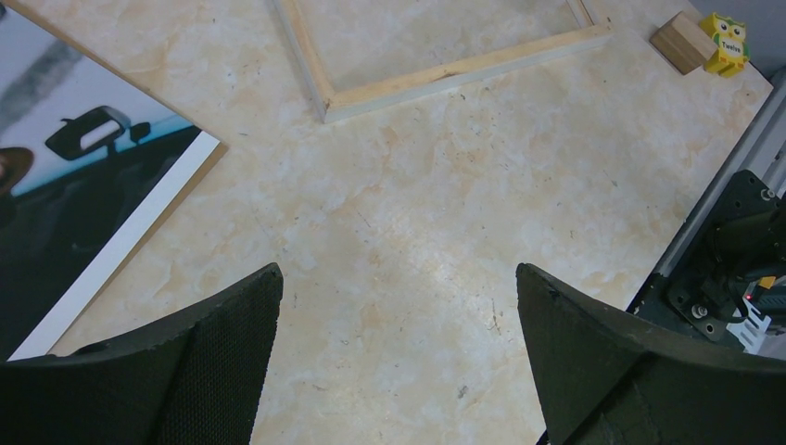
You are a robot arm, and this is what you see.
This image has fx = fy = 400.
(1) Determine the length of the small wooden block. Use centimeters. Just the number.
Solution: 6.3
